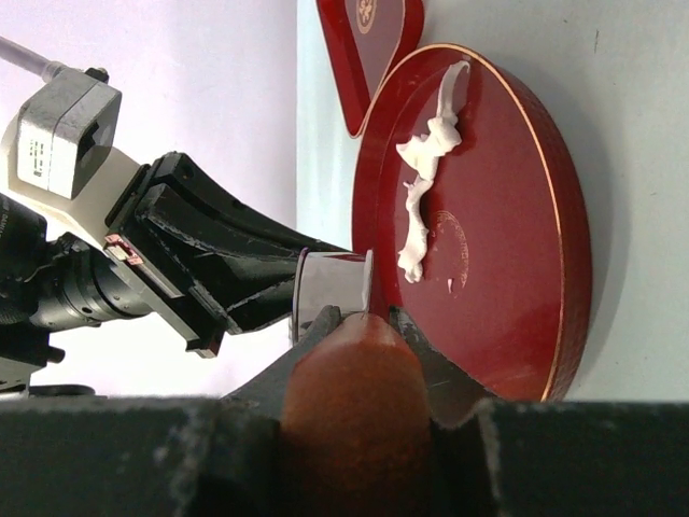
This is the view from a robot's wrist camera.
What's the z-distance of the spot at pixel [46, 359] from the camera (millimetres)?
302 mm

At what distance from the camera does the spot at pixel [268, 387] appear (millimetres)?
83 mm

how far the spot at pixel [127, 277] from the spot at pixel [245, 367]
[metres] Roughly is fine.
0.83 m

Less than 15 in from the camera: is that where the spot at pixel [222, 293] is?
Yes

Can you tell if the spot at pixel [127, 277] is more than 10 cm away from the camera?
Yes

